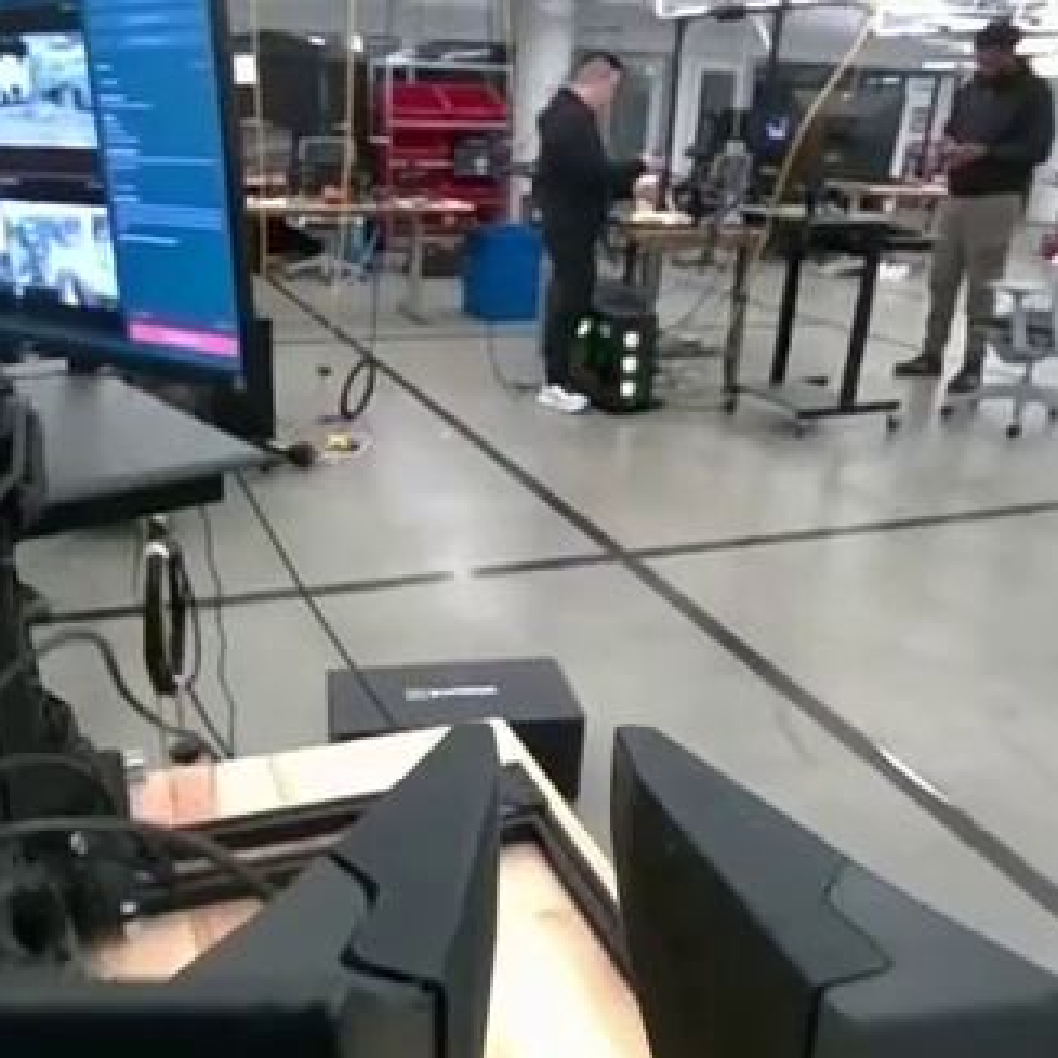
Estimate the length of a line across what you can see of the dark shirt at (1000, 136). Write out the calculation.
Real size ≈ 50.4 cm
Opposite edges: (997, 80), (1004, 194)
Size in pixels = √((1004 − 997)² + (194 − 80)²) = 114 px
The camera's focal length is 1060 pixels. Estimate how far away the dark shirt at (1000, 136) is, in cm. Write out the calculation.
Depth = focal length × real size ÷ size in pixels = 1060 × 50.4 ÷ 114 = 468.6 cm
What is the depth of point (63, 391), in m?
1.475
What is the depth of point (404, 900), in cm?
6.9
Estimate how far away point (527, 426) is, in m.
5.033
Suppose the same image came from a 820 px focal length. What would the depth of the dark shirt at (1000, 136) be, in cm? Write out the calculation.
Depth = focal length × real size ÷ size in pixels = 820 × 50.4 ÷ 114 = 362.5 cm
